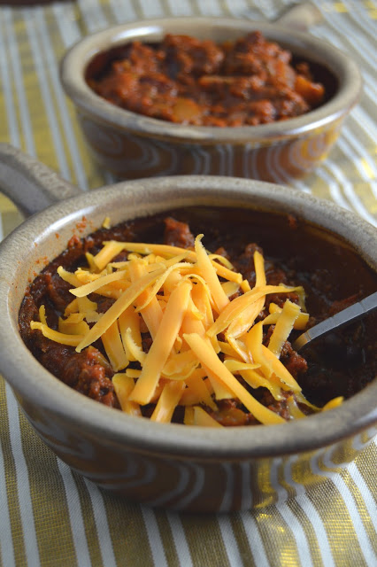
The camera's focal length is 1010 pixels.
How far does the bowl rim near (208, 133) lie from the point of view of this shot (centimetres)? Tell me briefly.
Roughly 43.0 centimeters.
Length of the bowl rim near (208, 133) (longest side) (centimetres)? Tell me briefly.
13.7 centimeters, roughly.
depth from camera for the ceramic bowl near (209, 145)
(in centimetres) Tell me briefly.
Looks like 43.1 centimeters.
